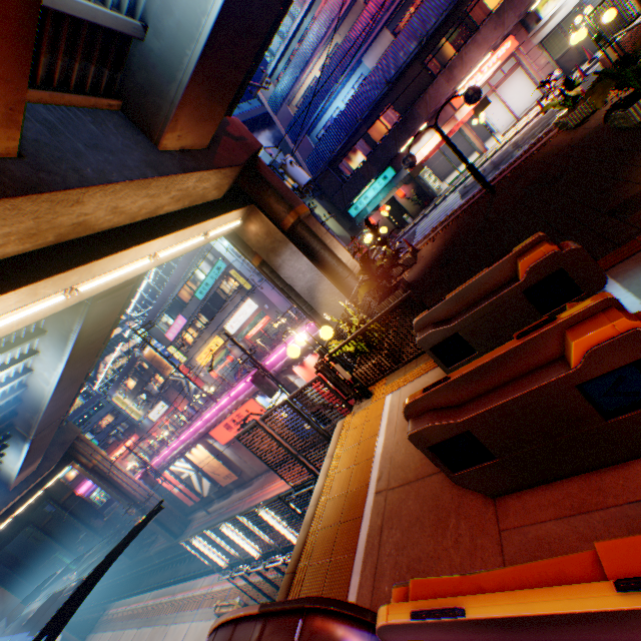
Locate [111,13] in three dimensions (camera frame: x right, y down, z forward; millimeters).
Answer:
(-3996, -5874, 6133)

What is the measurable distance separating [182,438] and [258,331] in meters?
12.4

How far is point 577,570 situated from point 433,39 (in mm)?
25871

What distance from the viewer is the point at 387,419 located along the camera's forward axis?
5.70 metres

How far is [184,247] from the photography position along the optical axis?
34.2ft

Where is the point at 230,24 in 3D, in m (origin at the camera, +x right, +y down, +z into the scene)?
(-1.93, -6.37, 6.90)

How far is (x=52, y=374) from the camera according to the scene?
1510cm

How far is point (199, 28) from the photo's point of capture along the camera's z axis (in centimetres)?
666

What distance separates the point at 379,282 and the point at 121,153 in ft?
24.3

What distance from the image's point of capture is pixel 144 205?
7.95 metres

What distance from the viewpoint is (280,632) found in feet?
8.39

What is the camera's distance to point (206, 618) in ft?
56.9

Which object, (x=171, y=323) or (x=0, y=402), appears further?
(x=171, y=323)

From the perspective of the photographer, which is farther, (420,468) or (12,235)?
(12,235)

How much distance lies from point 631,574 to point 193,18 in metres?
9.74

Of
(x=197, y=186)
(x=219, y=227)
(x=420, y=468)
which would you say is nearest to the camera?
(x=420, y=468)

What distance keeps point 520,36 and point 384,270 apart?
18853 millimetres

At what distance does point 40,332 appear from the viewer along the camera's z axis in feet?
44.0

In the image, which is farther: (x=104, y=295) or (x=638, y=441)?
(x=104, y=295)

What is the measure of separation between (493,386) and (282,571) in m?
13.5

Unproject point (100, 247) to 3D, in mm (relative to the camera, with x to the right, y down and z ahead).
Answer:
(-4890, -1615, 7129)

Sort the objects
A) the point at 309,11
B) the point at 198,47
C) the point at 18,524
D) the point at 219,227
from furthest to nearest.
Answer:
the point at 18,524
the point at 309,11
the point at 219,227
the point at 198,47

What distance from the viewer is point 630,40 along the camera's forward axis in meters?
9.75
